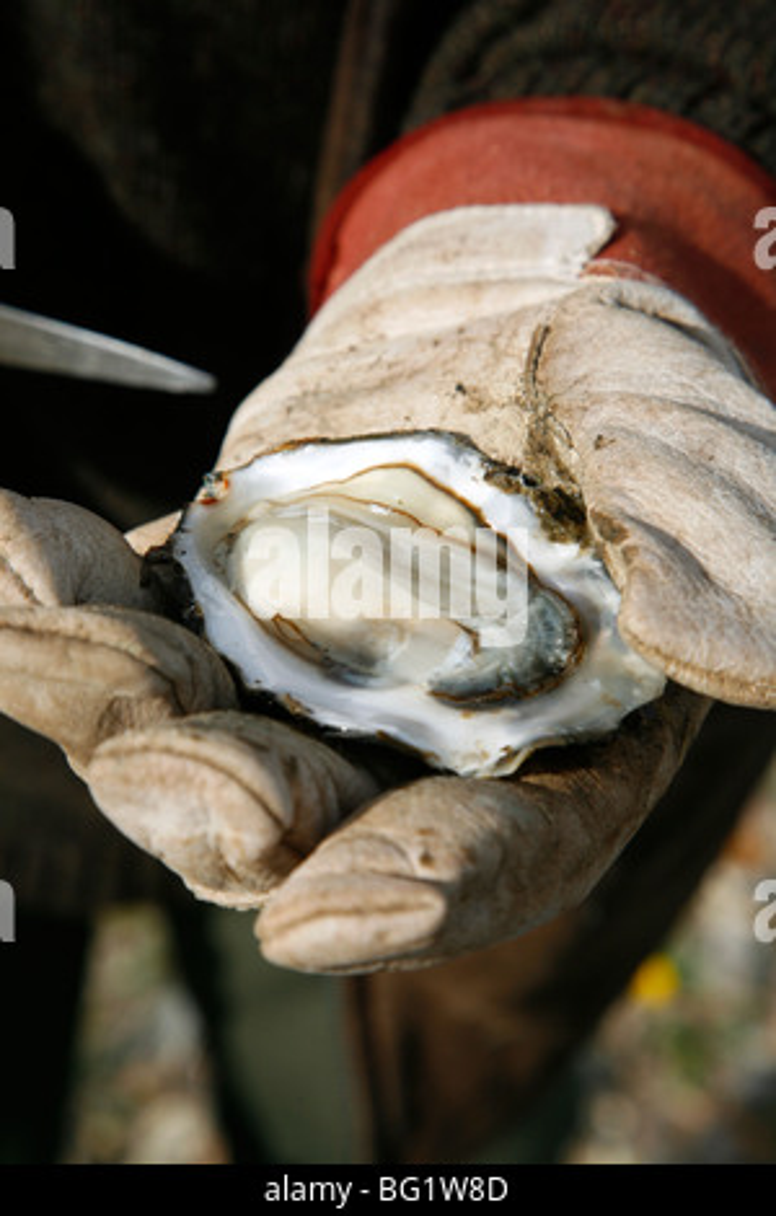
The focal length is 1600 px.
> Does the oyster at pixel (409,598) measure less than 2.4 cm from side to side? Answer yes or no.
no
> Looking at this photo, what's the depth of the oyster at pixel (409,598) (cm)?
29.4 cm
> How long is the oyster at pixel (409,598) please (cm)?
9.3 cm
